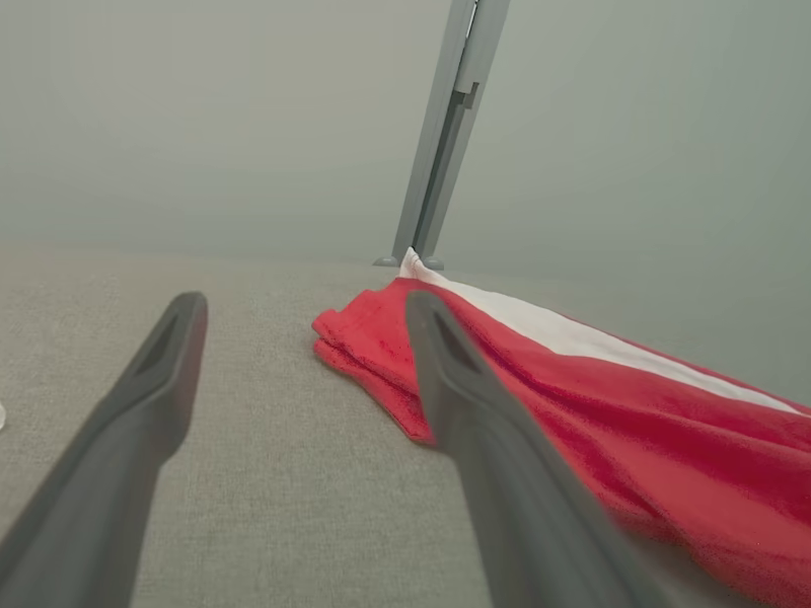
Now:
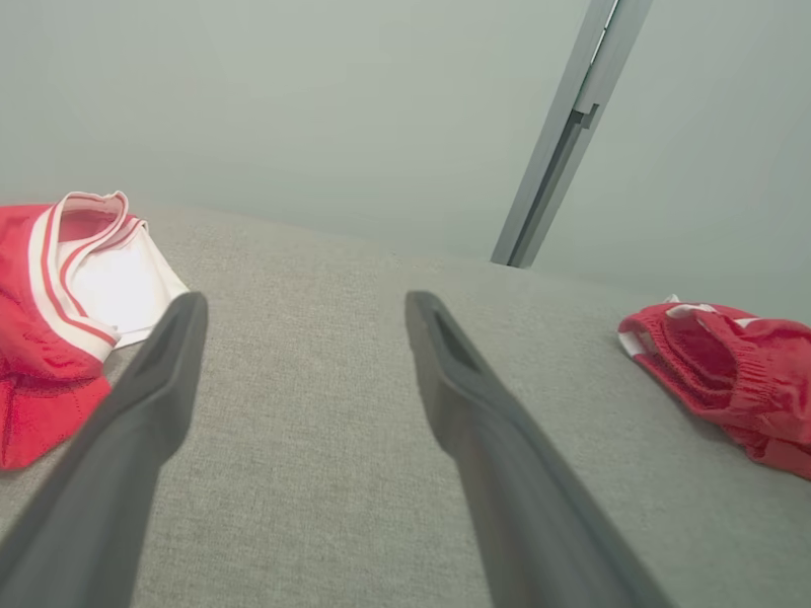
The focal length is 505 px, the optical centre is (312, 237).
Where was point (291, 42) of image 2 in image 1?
[141, 39]
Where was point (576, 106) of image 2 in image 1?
[456, 86]
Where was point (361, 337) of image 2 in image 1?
[229, 407]
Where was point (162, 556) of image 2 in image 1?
out of view
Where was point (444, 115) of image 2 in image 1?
[324, 107]
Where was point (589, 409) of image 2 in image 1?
hidden
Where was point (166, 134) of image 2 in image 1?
[8, 158]
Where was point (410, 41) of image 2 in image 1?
[276, 29]
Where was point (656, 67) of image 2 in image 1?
[530, 39]
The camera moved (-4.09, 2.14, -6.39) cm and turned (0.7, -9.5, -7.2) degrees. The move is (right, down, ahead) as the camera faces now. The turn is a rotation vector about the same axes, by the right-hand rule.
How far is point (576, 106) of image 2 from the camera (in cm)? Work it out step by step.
Match in image 1: (456, 86)
Lens distortion: small
With the camera's turn undone = (456, 86) rotated by (-0.7, 9.5, 7.2) degrees = (570, 109)
Parallax in x = 570 - 576 = -6 px, too small to triangulate
Estimated depth ≈ 68.3 cm
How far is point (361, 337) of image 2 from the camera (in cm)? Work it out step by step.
Match in image 1: (229, 407)
Lens distortion: small
With the camera's turn undone = (229, 407) rotated by (-0.7, 9.5, 7.2) degrees = (292, 405)
Parallax in x = 292 - 361 = -69 px
Pixels from centre = 292 - 312 = -20 px
Depth = (focal length * move right - pixels from centre * move ahead) / parallax = (505 * (-4.09) - (-20) * (-6.39)) / (-69) = (-2065.45 - 127.8) / (-69) = -2193.25 / (-69) = 31.8 cm
